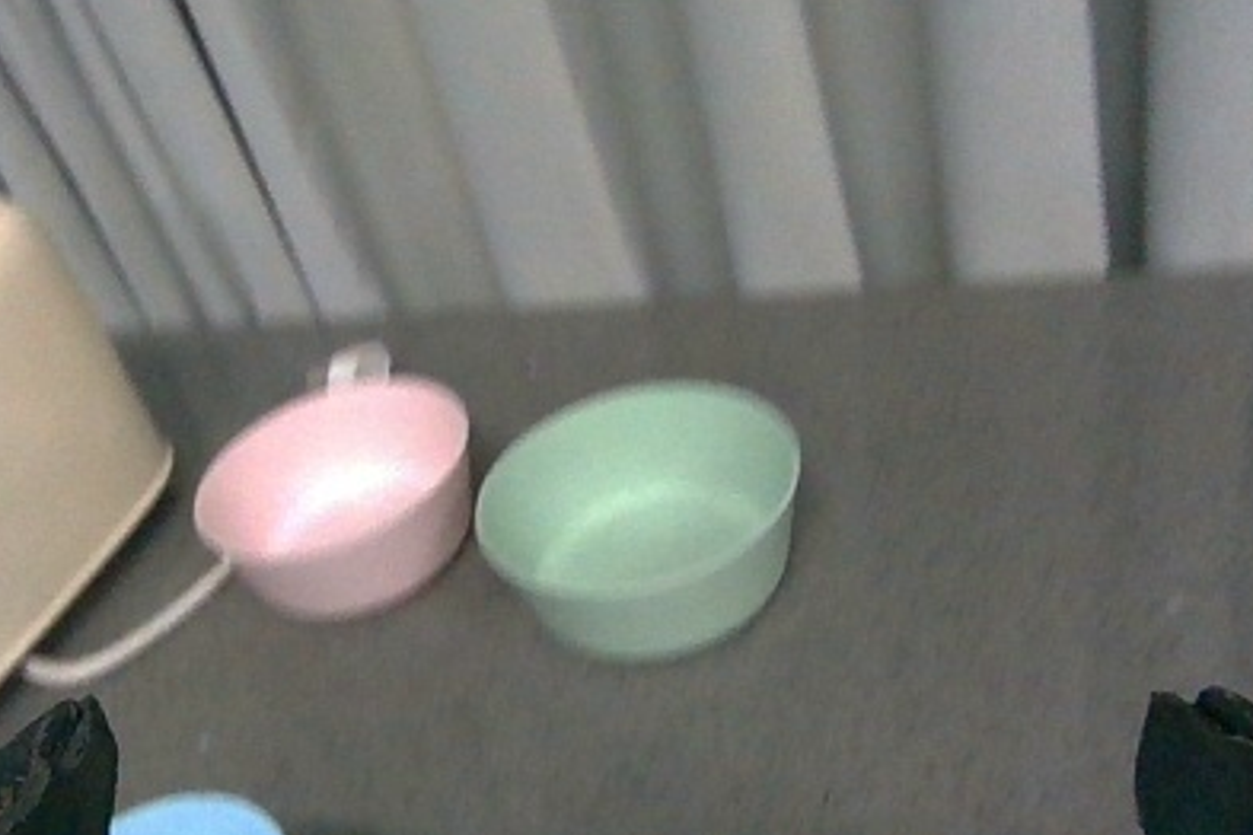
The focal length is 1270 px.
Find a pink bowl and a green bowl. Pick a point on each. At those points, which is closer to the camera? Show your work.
Pink bowl: at (333, 505), depth ≈ 56.7 cm
Green bowl: at (636, 511), depth ≈ 51.0 cm
Compare the depths: 51.0 < 56.7
Answer: green bowl
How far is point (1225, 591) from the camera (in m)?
0.404
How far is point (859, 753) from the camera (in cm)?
38.9
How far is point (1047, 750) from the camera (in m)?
0.371
